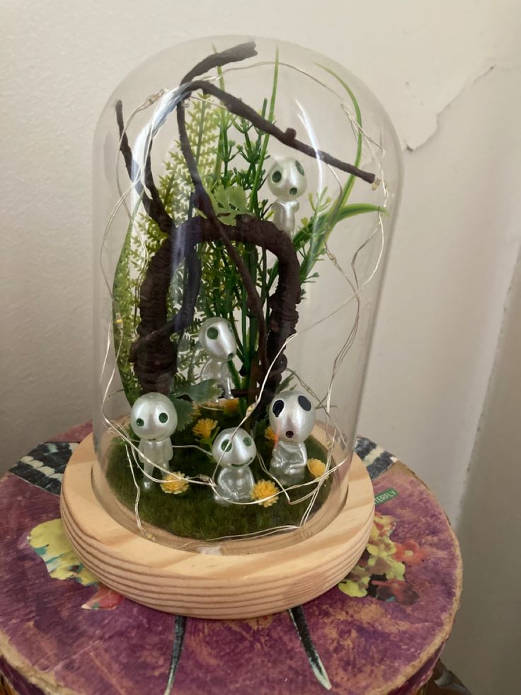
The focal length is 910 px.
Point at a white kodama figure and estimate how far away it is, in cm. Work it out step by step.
Location: (153, 431)
Edge pixels: (149, 489), (153, 392)
Apparent size = √((153 − 149)² + (489 − 392)²) = 97 px
Real size ≈ 3.7 cm
Distance from the camera = focal length × real size ÷ apparent size = 910 × 3.7 ÷ 97 = 34.7 cm
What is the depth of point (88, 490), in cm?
36.3
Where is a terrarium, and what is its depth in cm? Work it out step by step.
Location: (232, 326)
Edge pixels: (207, 615), (258, 41)
Apparent size = √((258 − 207)² + (615 − 41)²) = 576 px
Real size ≈ 22.6 cm
Distance from the camera = focal length × real size ÷ apparent size = 910 × 22.6 ÷ 576 = 35.7 cm
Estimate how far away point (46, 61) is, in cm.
41.1
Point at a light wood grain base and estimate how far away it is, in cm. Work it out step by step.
Location: (205, 570)
Edge pixels: (71, 543), (354, 564)
Apparent size = √((354 − 71)² + (564 − 543)²) = 284 px
Real size ≈ 10.3 cm
Distance from the camera = focal length × real size ÷ apparent size = 910 × 10.3 ÷ 284 = 33.0 cm
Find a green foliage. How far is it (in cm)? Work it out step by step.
Location: (229, 198)
Edge pixels: (133, 399), (277, 54)
Apparent size = √((277 − 133)² + (399 − 54)²) = 374 px
Real size ≈ 14.7 cm
Distance from the camera = focal length × real size ÷ apparent size = 910 × 14.7 ÷ 374 = 35.8 cm
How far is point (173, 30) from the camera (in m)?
0.436
